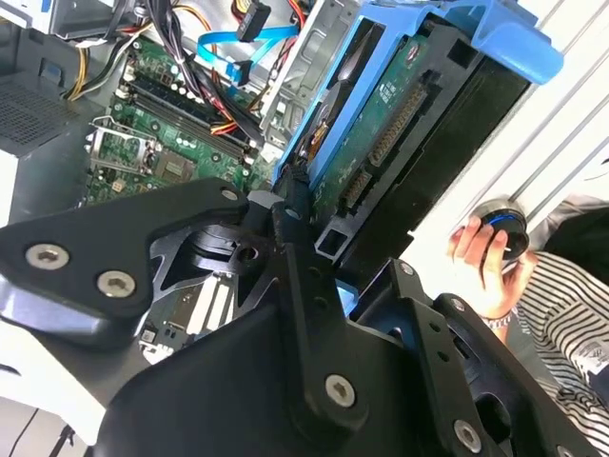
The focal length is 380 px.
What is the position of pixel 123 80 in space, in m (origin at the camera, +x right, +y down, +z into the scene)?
(-0.184, -0.150, 0.384)

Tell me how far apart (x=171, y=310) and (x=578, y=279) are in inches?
27.27

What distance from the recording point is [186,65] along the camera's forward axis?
33.2 centimetres

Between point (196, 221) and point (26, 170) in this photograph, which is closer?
point (196, 221)

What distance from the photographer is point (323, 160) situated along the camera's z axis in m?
0.152

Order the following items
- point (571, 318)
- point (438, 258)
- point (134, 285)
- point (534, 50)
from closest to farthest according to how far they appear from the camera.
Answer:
point (134, 285) < point (534, 50) < point (438, 258) < point (571, 318)

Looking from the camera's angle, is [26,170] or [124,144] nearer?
[26,170]

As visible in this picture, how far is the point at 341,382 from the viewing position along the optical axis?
6.5 centimetres

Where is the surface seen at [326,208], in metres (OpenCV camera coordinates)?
(0.008, -0.006, 0.132)

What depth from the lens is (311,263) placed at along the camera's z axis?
93 millimetres

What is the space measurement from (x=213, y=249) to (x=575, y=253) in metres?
0.806

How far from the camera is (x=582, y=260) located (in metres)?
0.703

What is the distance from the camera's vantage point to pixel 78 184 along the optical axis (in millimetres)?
454

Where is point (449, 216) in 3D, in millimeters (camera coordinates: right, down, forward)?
(193, -13, 495)

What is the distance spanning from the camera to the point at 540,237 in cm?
72.7

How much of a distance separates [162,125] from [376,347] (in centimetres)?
40.7

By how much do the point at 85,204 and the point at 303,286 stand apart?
1.598ft

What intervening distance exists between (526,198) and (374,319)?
45.7 centimetres

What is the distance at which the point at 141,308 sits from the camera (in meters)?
0.065

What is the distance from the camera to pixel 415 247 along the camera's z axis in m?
0.521

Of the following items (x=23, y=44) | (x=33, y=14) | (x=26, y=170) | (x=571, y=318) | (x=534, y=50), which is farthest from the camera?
(x=571, y=318)

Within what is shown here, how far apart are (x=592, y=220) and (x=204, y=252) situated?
80.7 cm

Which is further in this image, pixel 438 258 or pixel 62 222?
pixel 438 258
